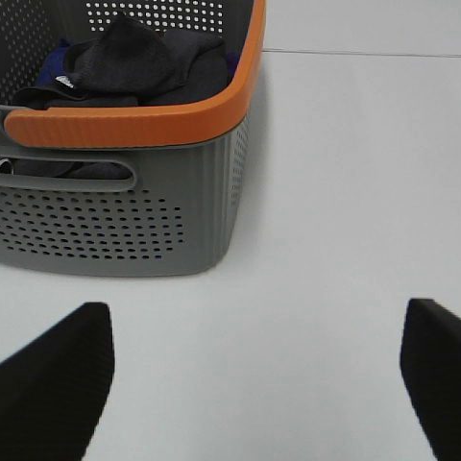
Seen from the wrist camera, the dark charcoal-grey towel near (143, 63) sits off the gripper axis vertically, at 42 mm up.
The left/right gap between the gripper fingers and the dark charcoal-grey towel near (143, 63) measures 100 mm to the left.
